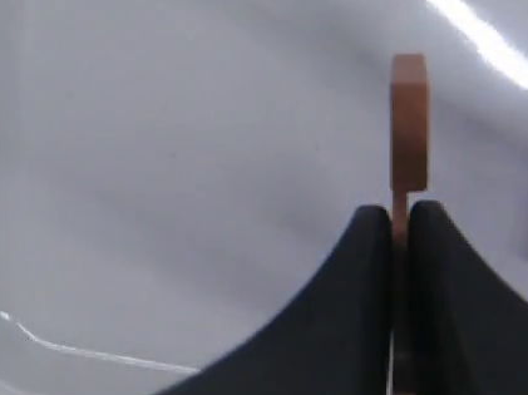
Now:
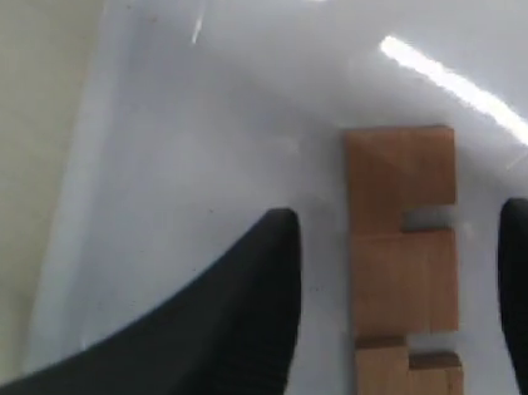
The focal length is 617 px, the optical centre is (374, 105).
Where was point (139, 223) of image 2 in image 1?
[15, 102]
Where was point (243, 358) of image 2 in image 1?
on the gripper
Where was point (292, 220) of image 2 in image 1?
on the gripper
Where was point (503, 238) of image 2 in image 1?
on the gripper
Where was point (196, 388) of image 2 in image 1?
on the gripper
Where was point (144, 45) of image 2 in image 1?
out of view
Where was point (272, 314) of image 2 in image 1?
on the gripper
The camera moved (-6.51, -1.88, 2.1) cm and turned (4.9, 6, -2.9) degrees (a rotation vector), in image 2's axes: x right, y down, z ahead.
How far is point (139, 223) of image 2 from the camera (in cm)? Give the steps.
Match in image 1: (15, 102)
Lens distortion: small
Without the rotation = (15, 102) rotated by (-4.9, -6, 2.9) degrees = (-79, 135)
Disparity in x = -79 − 139 = -218 px
Pixels from centre = -79 − 374 = -453 px
Depth = (focal length × move right − pixels from centre × move ahead) ÷ disparity = (617 × (-6.51) − (-453) × 2.1) ÷ (-218) = (-4016.67 − (-951.3)) ÷ (-218) = -3065.37 ÷ (-218) = 14.1 cm
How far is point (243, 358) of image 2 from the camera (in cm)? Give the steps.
Match in image 1: it moves with the camera, so can't triangulate
Depth by eye ≈ 8.1 cm
